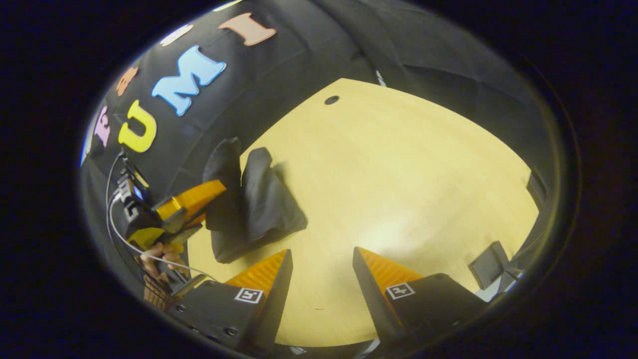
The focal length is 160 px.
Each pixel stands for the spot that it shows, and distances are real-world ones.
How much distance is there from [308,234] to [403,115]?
1.139ft

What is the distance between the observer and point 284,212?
0.925 ft

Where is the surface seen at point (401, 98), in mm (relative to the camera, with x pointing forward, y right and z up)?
(316, 211, 246)

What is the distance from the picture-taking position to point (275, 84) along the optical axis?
0.568 metres

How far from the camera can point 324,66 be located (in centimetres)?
56.9

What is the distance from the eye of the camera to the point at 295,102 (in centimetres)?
66.8

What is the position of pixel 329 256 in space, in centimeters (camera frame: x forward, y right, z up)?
(23.7, 1.5, -13.5)

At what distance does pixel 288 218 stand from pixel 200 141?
0.698m

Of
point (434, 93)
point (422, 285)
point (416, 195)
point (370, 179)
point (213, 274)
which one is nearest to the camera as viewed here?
point (422, 285)

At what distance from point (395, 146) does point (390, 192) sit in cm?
10.4

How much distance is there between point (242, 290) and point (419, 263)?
0.214 meters

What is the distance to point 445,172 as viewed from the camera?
19.9 centimetres

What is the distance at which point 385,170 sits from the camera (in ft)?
0.851

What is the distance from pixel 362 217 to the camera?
24.3 centimetres

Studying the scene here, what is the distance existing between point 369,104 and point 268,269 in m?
0.443

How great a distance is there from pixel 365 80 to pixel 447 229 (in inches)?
32.81

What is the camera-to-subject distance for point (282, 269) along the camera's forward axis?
10.7 cm

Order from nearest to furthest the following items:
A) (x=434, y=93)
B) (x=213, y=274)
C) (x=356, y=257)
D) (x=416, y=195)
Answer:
(x=356, y=257)
(x=416, y=195)
(x=213, y=274)
(x=434, y=93)

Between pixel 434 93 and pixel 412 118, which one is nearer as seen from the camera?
pixel 412 118

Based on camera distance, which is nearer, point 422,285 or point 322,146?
point 422,285

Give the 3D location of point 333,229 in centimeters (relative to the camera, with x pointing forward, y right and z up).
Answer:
(25.7, 2.3, -8.7)

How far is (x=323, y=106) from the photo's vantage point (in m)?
0.462

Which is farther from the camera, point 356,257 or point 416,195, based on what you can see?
point 416,195
